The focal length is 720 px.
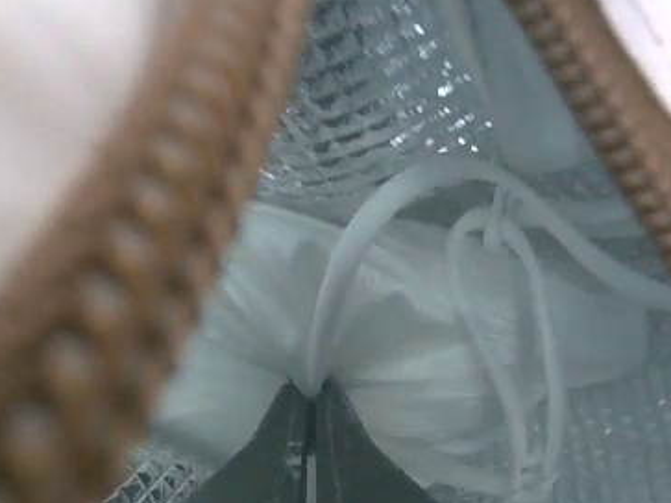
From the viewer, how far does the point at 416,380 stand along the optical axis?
0.16m

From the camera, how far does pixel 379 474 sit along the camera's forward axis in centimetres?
9.2

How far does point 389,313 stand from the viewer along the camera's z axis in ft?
0.55

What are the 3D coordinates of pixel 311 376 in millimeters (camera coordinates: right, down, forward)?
(-5, 26, 147)

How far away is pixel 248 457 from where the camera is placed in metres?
0.10

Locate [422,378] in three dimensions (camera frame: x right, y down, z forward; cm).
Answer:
(2.0, 2.9, 16.4)

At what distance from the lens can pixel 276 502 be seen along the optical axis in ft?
0.27

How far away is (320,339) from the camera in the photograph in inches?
6.04

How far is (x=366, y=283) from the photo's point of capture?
167 millimetres

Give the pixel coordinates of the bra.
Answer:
(437, 346)

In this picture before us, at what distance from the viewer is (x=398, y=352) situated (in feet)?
0.54
